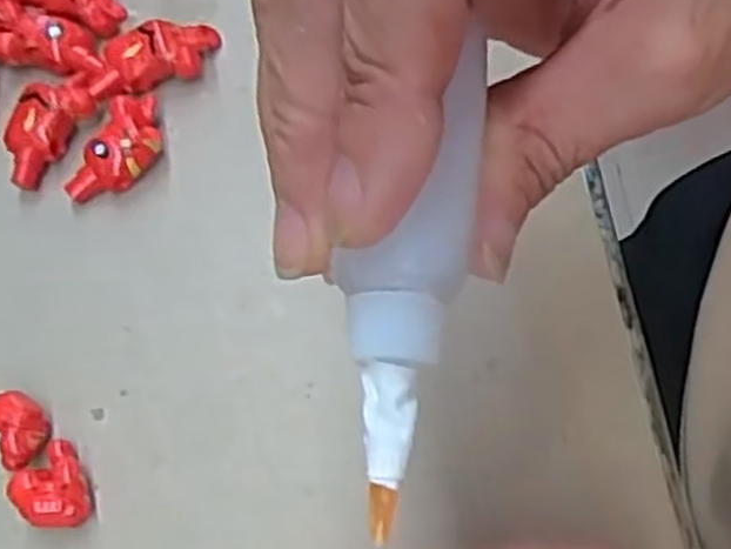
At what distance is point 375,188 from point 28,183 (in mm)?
196

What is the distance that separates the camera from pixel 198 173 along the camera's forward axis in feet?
1.022

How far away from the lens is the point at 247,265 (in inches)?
11.42

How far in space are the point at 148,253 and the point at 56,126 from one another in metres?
0.050

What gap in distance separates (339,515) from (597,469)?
73mm

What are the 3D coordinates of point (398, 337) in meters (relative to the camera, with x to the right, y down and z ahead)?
(0.006, 0.011, 0.160)

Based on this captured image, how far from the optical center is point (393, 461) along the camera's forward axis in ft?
0.513

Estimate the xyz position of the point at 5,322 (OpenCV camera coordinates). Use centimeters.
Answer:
(-10.4, 1.6, 29.9)

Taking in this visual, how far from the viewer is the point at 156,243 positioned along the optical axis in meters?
0.299

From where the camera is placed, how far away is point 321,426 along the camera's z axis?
0.871 ft

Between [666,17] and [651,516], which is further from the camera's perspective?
[651,516]

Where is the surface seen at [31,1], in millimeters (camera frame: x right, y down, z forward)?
(-105, -86, 344)

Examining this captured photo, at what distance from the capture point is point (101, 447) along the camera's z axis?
276mm

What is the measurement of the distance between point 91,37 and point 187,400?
0.419 feet

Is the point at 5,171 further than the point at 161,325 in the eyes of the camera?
Yes

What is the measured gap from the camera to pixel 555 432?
0.260m

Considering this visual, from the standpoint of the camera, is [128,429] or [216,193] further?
[216,193]

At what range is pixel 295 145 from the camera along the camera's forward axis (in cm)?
16.3

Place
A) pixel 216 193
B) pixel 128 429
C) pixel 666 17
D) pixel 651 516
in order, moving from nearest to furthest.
pixel 666 17 → pixel 651 516 → pixel 128 429 → pixel 216 193

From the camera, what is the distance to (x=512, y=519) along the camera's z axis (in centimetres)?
24.6

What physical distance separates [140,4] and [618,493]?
226 mm

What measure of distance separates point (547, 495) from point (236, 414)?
0.297ft

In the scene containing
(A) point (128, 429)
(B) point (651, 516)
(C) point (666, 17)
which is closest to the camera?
(C) point (666, 17)
